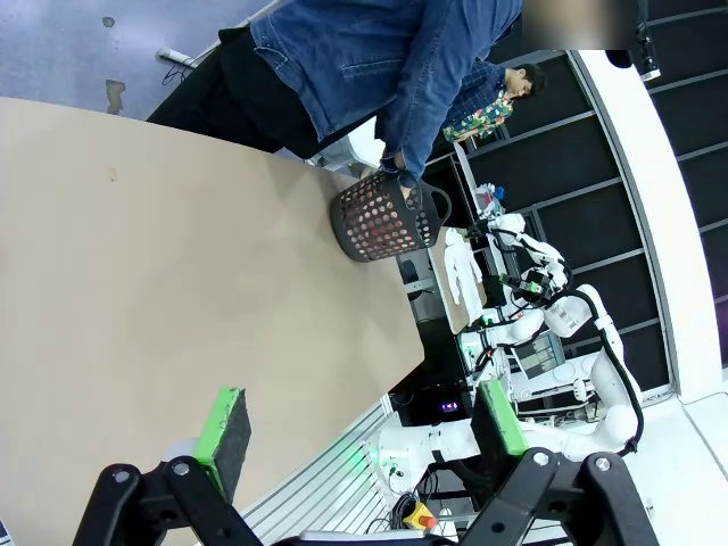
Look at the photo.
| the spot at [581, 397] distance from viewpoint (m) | 2.676 |
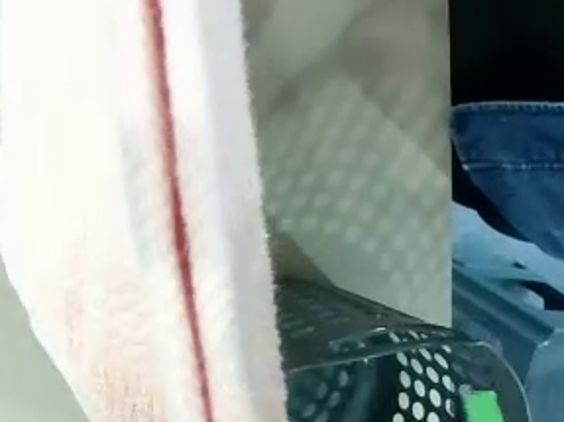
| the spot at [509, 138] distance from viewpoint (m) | 0.498 |
